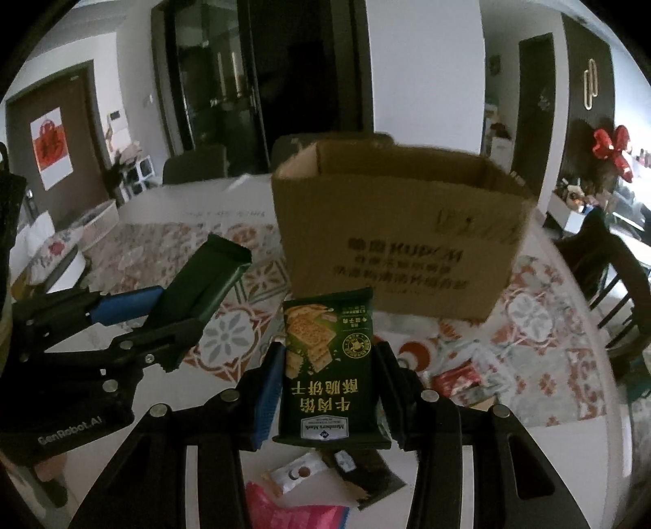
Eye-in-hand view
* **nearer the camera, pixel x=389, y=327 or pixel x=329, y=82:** pixel x=389, y=327
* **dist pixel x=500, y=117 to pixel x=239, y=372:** 415.0 centimetres
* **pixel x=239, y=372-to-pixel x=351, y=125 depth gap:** 105.7 centimetres
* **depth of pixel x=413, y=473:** 14.4 centimetres
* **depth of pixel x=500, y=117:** 240.6 centimetres
